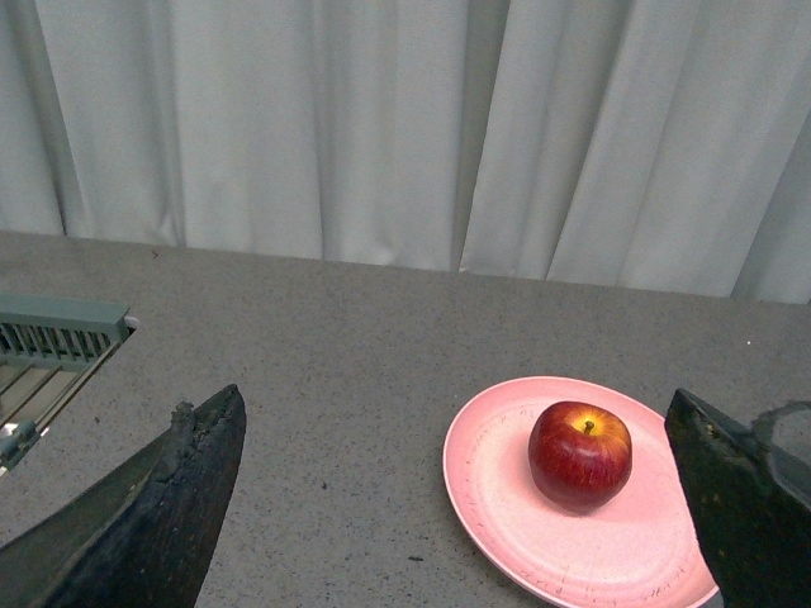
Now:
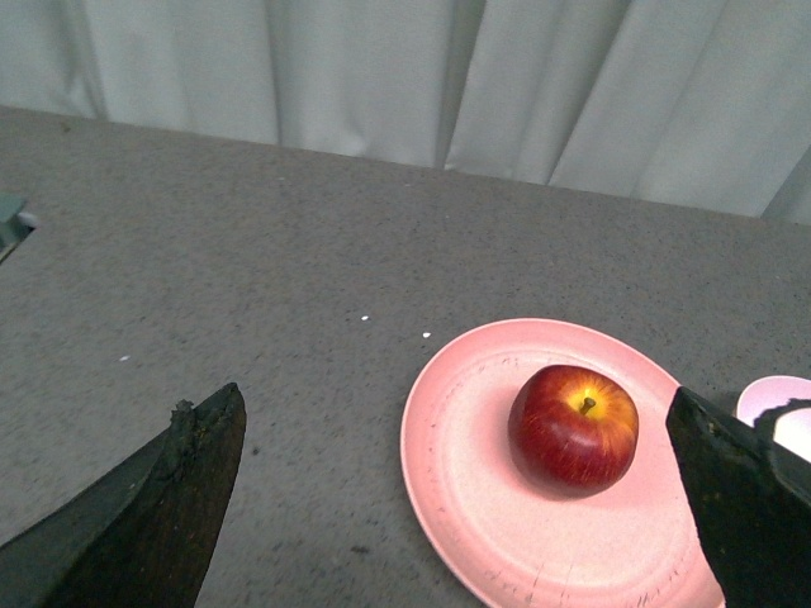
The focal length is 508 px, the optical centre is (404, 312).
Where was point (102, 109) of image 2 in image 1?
[182, 239]
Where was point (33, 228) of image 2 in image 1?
[134, 328]
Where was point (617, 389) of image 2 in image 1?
[611, 415]
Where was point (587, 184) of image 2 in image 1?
[578, 277]
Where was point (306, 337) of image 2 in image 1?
[358, 401]
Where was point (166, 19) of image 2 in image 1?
[241, 170]
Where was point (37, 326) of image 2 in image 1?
[144, 398]
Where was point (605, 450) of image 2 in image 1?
[604, 457]
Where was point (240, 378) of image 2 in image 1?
[307, 432]
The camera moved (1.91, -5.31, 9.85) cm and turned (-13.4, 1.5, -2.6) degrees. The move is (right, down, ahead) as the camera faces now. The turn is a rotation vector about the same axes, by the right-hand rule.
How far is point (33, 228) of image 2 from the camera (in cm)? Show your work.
Match in image 1: (134, 328)
Lens distortion: small
Without the rotation = (134, 328) rotated by (13.4, -1.5, 2.6) degrees = (112, 194)
Shift in x = 112 - 33 = 79 px
Pixels from centre = 112 - 404 = -292 px
Depth = (focal length * move right - pixels from centre * move ahead) / shift = (508 * 1.91 - (-292) * 9.85) / 79 = (970.28 - (-2876.2)) / 79 = 3846.48 / 79 = 48.7 cm
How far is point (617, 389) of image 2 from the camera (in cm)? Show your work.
Match in image 1: (611, 415)
Lens distortion: small
Without the rotation = (611, 415) rotated by (13.4, -1.5, 2.6) degrees = (589, 303)
Shift in y = 303 - 389 = -86 px
Pixels from centre = 303 - 312 = -9 px
Depth = (focal length * move down - pixels from centre * move ahead) / shift = (508 * (-5.31) - (-9) * 9.85) / (-86) = (-2697.48 - (-88.65)) / (-86) = -2608.83 / (-86) = 30.3 cm
